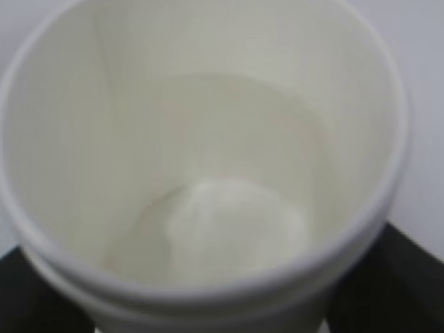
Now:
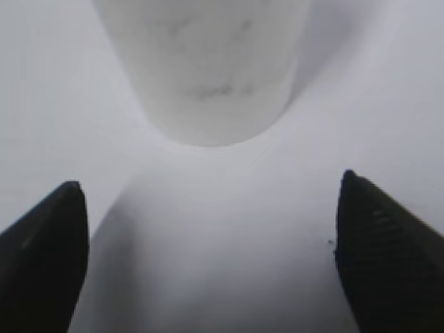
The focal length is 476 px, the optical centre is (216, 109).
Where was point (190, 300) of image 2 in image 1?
out of view
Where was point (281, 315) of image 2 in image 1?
out of view
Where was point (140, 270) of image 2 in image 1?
out of view
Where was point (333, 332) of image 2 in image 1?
out of view
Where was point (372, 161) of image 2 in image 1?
out of view
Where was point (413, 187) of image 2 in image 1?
out of view
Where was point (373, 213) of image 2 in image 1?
on the gripper
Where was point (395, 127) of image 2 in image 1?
out of view
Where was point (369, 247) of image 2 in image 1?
on the gripper
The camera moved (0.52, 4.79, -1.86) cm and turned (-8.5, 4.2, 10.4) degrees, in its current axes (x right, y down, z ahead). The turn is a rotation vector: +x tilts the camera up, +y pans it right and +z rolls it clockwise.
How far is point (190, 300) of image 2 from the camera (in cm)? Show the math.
In image 1: out of view, so can't triangulate
Estimated depth ≈ 12.3 cm
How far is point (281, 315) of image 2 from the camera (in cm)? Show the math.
In image 1: out of view, so can't triangulate
Estimated depth ≈ 11.9 cm
